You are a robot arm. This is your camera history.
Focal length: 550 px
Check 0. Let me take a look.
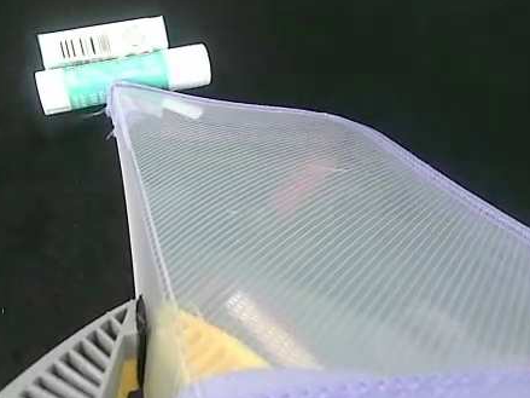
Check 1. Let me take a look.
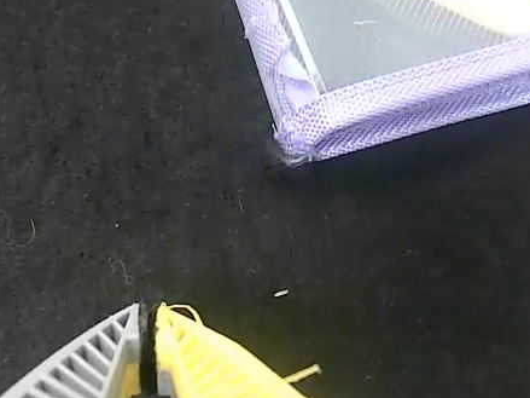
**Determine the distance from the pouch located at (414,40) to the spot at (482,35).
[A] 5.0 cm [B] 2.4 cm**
B

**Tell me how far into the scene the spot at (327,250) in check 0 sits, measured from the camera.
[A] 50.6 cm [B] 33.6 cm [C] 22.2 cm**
C

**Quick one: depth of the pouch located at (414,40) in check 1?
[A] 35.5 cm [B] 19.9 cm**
B

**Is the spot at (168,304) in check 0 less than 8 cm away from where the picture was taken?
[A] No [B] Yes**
A

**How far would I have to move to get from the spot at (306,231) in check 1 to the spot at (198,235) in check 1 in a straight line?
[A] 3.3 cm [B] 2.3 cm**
A

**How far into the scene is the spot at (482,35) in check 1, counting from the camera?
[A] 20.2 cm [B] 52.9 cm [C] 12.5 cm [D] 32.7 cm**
A

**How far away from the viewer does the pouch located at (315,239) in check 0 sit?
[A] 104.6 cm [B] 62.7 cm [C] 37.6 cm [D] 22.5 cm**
D

